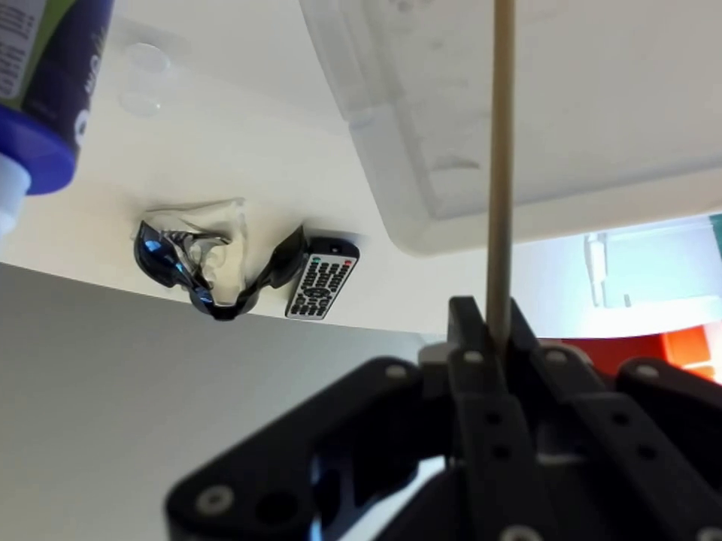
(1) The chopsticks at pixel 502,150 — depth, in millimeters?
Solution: The chopsticks at pixel 502,150 sits about 139 mm away.
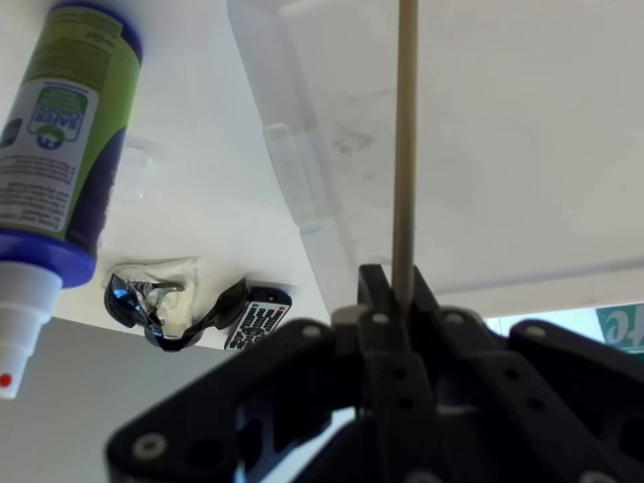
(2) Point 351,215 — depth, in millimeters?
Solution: Point 351,215 sits about 261 mm away.
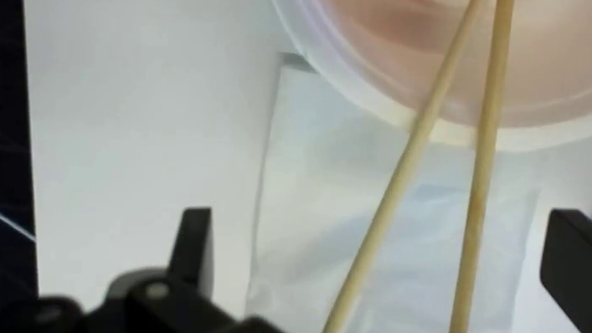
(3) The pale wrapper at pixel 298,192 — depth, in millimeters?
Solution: The pale wrapper at pixel 298,192 sits about 259 mm away.
